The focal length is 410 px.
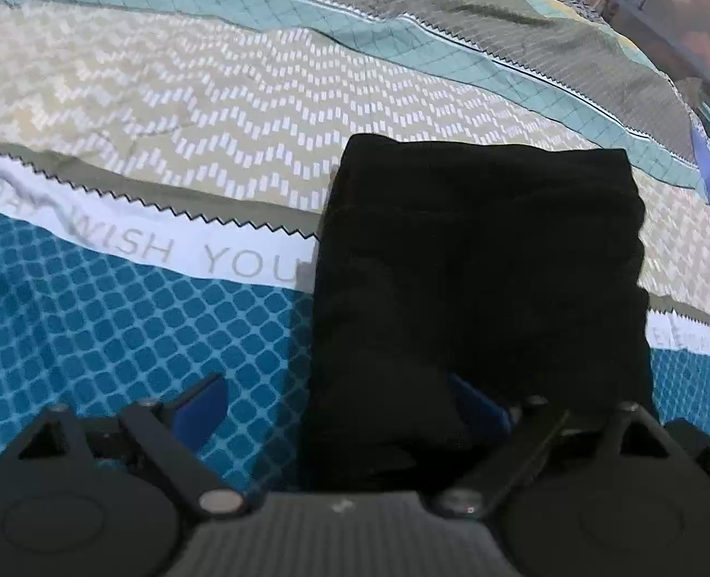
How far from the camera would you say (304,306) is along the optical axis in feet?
0.688

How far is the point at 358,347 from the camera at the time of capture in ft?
0.502

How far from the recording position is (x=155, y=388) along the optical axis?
16.0 centimetres

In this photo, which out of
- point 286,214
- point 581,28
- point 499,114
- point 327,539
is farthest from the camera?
point 581,28

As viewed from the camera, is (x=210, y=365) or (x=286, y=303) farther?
(x=286, y=303)

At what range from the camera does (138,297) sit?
0.180 metres

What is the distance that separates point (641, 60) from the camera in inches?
22.86

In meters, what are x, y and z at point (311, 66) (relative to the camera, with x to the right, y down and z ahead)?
(-0.040, -0.211, 0.349)

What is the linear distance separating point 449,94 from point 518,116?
0.094 m

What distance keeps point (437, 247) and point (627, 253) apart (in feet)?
0.342

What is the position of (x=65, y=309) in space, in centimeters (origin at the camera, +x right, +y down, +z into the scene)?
(-13.7, 1.1, 15.9)

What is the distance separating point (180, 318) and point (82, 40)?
32.0 centimetres

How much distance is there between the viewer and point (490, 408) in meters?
0.108

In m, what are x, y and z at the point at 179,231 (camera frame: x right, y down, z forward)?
(-0.097, -0.031, 0.211)

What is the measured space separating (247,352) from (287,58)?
29.4 centimetres

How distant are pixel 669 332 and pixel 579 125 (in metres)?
0.322

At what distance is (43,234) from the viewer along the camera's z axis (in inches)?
6.72

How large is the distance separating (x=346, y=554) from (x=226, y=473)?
0.122 m

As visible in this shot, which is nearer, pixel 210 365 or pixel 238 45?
pixel 210 365

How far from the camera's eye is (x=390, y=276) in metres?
0.188

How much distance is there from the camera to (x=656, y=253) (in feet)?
1.209

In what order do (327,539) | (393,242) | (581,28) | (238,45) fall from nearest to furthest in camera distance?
1. (327,539)
2. (393,242)
3. (238,45)
4. (581,28)

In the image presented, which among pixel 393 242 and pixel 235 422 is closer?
pixel 235 422
